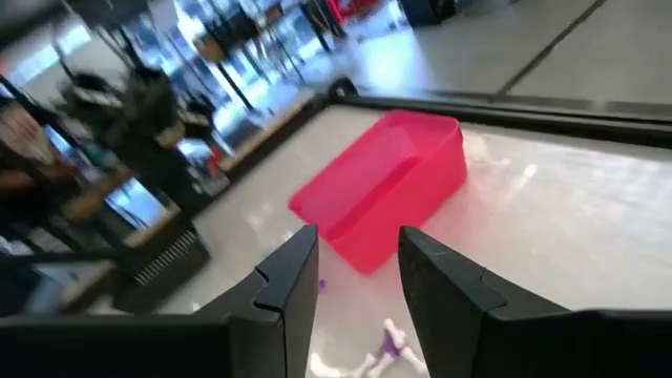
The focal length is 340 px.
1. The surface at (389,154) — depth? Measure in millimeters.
I'd estimate 371mm.
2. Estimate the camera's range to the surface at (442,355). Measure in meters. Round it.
It's roughly 0.08m from the lens.
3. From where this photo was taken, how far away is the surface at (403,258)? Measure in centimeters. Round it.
About 10cm.
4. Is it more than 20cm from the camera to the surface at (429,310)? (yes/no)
no
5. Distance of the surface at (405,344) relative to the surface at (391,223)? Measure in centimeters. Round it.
About 10cm.
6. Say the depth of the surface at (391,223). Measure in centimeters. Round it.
Close to 29cm.
